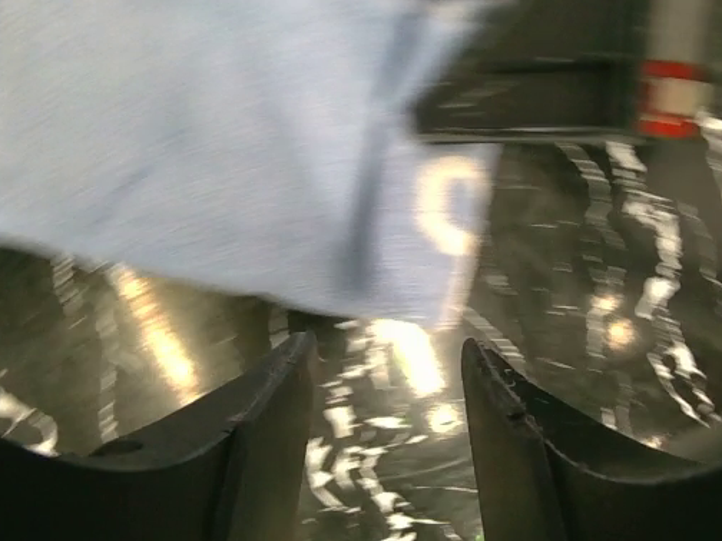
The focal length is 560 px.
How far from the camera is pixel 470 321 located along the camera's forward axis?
0.808ft

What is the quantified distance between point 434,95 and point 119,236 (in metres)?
0.122

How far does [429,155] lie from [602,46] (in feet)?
0.232

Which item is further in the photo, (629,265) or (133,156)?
(629,265)

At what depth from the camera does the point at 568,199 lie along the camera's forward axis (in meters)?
0.246

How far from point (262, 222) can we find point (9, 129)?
0.290 feet

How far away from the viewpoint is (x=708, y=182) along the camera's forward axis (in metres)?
0.255

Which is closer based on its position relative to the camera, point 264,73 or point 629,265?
point 264,73

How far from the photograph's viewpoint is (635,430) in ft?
0.872

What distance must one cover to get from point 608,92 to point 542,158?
0.250 ft

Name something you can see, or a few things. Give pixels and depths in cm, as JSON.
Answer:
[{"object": "towel", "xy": [195, 122], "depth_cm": 20.0}]

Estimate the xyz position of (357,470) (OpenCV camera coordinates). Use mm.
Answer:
(-1, 89, 247)

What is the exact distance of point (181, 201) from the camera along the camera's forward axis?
0.661 feet

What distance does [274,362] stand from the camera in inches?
4.80

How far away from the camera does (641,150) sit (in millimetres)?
249

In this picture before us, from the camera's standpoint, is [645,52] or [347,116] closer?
[645,52]

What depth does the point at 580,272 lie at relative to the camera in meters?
0.251

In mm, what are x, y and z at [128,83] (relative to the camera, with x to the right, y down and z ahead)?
(-80, -64, 197)
